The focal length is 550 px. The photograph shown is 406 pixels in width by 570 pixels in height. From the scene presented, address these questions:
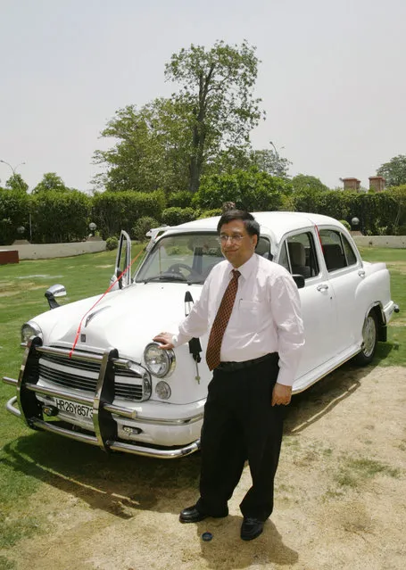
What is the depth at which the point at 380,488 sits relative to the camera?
3.93 meters

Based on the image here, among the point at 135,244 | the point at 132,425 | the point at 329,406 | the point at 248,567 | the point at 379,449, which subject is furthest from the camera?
the point at 135,244

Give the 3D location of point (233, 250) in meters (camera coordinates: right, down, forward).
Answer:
(0.18, -0.21, 3.24)

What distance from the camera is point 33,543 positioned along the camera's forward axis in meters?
3.41

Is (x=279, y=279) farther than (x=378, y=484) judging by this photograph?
No

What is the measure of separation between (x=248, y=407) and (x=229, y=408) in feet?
0.43

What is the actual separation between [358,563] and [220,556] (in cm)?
78

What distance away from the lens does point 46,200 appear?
28844 millimetres

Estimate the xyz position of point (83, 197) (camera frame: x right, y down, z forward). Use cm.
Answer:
(-651, -476, 2975)

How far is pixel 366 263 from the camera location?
23.5 ft

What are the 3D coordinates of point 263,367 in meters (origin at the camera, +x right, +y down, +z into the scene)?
(0.35, 0.48, 3.18)

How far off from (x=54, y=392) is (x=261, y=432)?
1.71 metres

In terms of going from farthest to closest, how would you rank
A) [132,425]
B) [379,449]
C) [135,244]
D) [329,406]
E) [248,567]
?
[135,244], [329,406], [379,449], [132,425], [248,567]

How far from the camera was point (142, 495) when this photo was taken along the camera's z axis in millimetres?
3975

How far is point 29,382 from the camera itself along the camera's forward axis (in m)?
4.42

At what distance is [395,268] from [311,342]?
12541 mm

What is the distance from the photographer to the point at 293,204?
30.7 m

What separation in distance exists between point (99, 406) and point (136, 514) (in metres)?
0.77

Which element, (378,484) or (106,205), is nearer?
(378,484)

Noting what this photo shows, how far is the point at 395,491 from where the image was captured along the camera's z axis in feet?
12.8

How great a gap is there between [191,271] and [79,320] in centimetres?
127

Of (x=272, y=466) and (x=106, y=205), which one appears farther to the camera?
(x=106, y=205)

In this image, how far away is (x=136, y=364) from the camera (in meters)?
3.91
